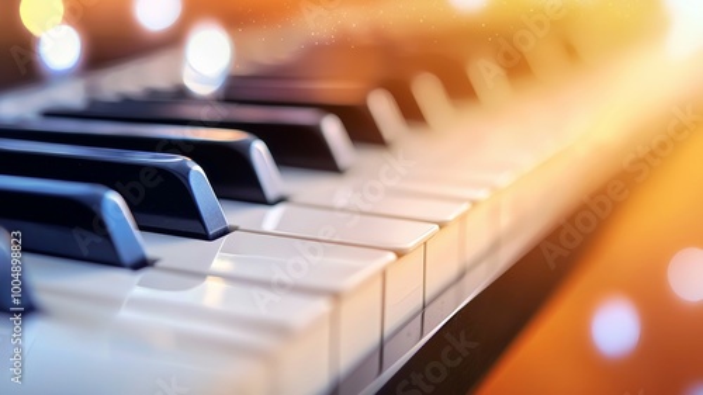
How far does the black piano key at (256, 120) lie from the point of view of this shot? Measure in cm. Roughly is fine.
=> 32
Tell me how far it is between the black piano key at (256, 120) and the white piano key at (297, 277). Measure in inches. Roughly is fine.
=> 4
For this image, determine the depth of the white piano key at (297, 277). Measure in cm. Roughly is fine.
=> 23
